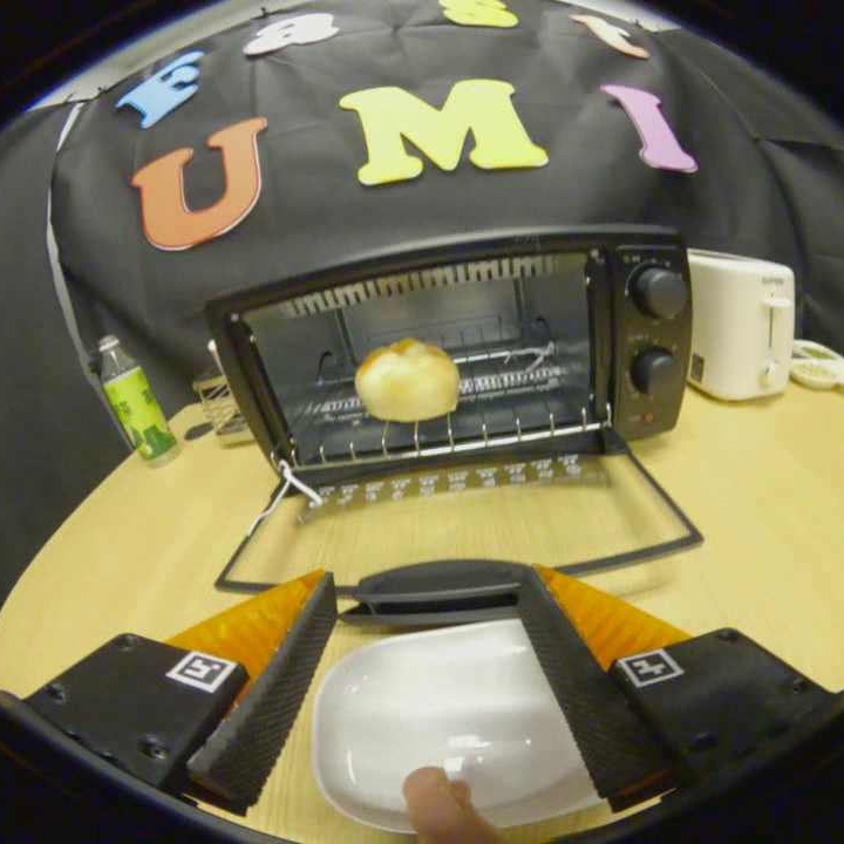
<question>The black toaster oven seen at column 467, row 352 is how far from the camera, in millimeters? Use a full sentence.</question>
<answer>The z-distance from the camera to the black toaster oven seen at column 467, row 352 is 431 mm.</answer>
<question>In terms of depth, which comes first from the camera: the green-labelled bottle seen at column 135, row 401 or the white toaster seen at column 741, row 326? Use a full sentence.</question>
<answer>Checking the green-labelled bottle seen at column 135, row 401 against the white toaster seen at column 741, row 326, the one with less depth is the white toaster.</answer>
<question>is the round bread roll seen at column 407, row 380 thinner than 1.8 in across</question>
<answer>No</answer>
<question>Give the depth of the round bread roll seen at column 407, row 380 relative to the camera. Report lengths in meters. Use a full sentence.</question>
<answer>The z-distance from the camera to the round bread roll seen at column 407, row 380 is 0.24 m.</answer>
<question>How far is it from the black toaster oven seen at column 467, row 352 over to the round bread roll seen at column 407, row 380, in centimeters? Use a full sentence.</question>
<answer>distance from the black toaster oven seen at column 467, row 352 to the round bread roll seen at column 407, row 380 is roughly 21 cm</answer>
